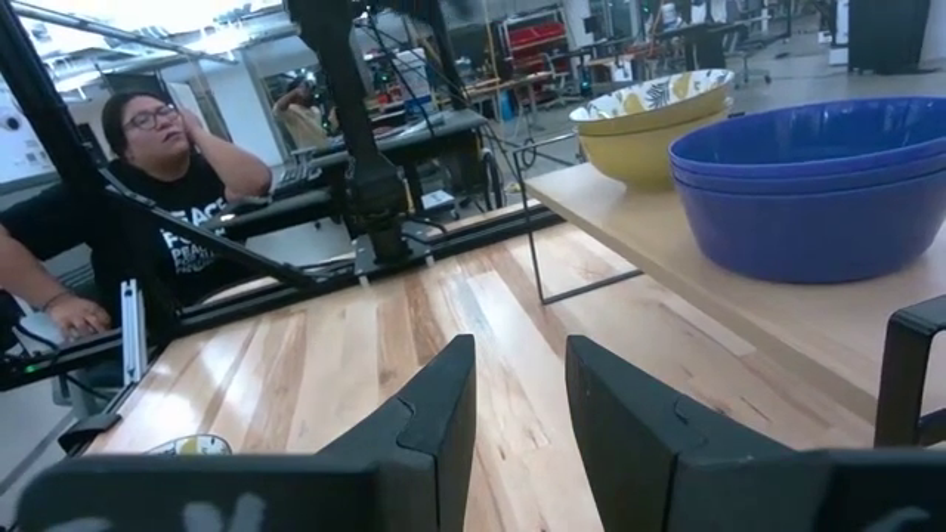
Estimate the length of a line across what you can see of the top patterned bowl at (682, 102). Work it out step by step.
Actual size ≈ 10.3 cm
Edges: (574, 123), (726, 87)
Size in the image = √((726 − 574)² + (123 − 87)²) = 156 px
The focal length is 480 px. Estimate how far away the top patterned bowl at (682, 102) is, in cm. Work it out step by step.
Distance from the camera = focal length × actual size ÷ size in the image = 480 × 10.3 ÷ 156 = 31.7 cm
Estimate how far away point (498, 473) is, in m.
0.352
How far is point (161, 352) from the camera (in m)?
0.714
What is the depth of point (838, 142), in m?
0.257
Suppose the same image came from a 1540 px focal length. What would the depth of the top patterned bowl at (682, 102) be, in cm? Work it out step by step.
Distance from the camera = focal length × actual size ÷ size in the image = 1540 × 10.3 ÷ 156 = 101.7 cm
